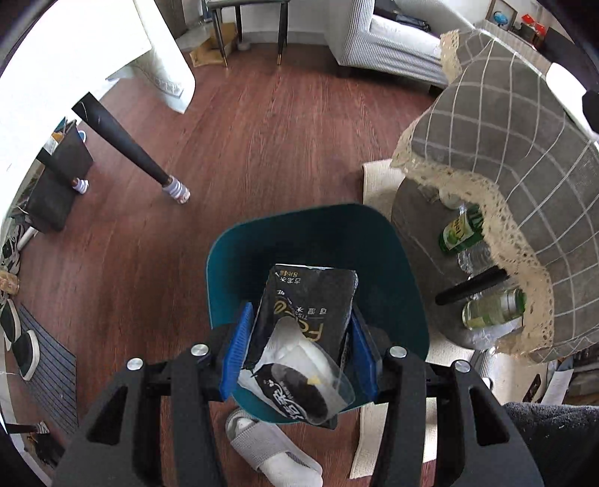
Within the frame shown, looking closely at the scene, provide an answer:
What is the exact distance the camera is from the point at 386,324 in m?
0.308

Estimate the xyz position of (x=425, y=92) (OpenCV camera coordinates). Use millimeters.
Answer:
(708, -863, 914)

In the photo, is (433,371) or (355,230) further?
(355,230)

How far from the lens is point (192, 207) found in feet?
1.895

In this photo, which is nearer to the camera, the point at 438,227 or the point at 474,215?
the point at 474,215

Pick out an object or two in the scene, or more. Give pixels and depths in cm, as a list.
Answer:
- wooden floor (262, 131): 69.8 cm
- crumpled black snack packet (304, 329): 10.4 cm
- teal waste bin (262, 239): 29.6 cm

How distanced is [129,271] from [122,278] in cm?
3.3

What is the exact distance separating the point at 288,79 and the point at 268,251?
3.046ft

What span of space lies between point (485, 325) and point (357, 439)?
1.224 feet

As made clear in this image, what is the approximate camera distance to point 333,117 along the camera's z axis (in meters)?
0.743

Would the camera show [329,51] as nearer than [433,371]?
No

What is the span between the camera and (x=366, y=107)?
789 millimetres

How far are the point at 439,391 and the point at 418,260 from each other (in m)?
0.397

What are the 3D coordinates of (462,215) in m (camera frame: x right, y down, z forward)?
(0.303, -0.059, 0.342)

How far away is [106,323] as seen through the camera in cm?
44.1

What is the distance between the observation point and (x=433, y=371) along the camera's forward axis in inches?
2.57

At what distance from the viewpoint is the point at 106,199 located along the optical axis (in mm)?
581

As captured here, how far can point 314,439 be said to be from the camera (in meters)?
0.381
